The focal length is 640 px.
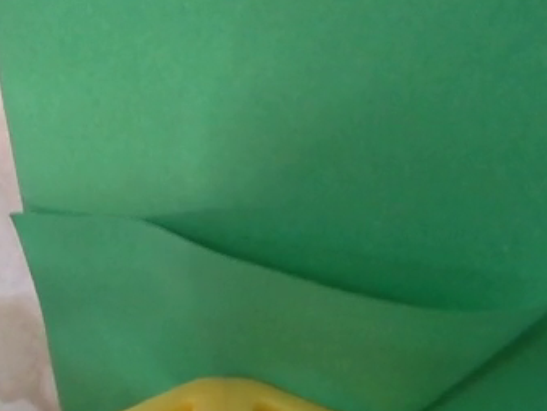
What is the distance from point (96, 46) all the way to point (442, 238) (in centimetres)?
5.9

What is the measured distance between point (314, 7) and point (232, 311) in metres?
0.043

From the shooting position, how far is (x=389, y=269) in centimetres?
7.5

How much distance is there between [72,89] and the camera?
0.102m

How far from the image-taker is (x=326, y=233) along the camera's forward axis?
0.079 metres

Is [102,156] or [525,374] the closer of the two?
[525,374]

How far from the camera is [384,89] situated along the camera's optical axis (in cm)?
7.0

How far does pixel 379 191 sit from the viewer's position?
0.241ft

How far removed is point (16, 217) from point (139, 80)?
0.046 metres

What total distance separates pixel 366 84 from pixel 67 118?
2.19 inches

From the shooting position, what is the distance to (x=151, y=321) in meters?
0.102

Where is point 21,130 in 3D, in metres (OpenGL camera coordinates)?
(-0.046, 0.014, -0.113)

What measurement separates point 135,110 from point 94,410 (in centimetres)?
6.0

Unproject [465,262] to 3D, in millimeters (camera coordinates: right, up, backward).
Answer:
(20, -6, -70)

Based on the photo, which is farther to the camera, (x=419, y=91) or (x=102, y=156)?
(x=102, y=156)

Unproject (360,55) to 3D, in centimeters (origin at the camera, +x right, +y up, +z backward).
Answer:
(1.0, 1.7, -7.1)

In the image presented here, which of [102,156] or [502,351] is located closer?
[502,351]

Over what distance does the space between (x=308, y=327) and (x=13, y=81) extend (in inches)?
2.75

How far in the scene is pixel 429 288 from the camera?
73 millimetres

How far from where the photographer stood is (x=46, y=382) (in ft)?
0.429

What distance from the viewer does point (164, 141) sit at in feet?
0.300
